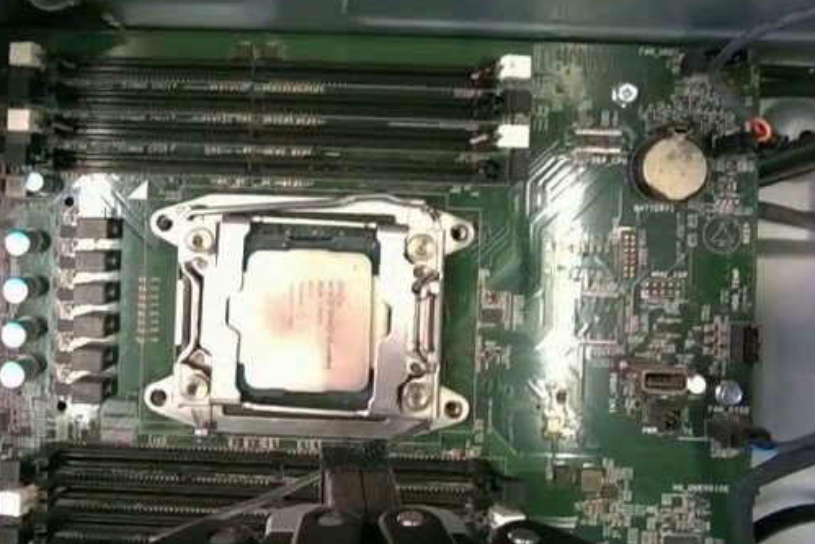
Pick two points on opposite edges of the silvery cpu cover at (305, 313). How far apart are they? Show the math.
True size ≈ 8.3 cm
Endpoints: (176, 309), (443, 319)
Apparent size = sqrt((443 - 176)^2 + (319 - 309)^2) = 267 px
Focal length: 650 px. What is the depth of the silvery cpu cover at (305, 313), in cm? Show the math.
Depth = focal length * true size / apparent size = 650 * 8.3 / 267 = 20.2 cm
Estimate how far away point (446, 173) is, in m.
0.204
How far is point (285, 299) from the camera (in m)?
0.199
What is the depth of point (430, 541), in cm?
10.4
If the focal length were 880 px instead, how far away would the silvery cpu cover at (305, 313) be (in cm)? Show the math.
Depth = focal length * true size / apparent size = 880 * 8.3 / 267 = 27.4 cm
